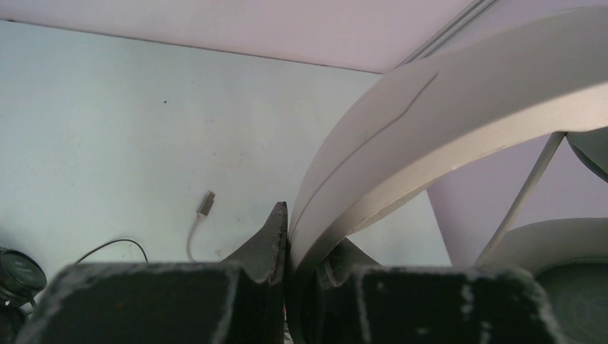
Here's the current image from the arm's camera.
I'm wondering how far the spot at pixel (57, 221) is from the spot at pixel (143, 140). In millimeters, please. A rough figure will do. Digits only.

178

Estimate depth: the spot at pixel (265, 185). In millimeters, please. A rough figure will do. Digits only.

632

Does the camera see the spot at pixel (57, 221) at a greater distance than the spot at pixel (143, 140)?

No

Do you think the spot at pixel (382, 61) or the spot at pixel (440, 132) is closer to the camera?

spot at pixel (440, 132)

